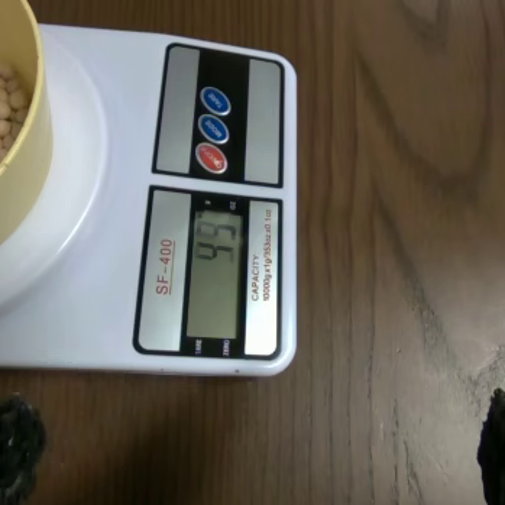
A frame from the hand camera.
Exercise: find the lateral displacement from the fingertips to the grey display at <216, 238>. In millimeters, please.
left: 20 mm
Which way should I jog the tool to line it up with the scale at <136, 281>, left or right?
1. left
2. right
1. left
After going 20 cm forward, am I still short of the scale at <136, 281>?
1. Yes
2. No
2. No
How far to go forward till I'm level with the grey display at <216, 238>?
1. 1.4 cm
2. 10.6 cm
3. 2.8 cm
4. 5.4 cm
2. 10.6 cm
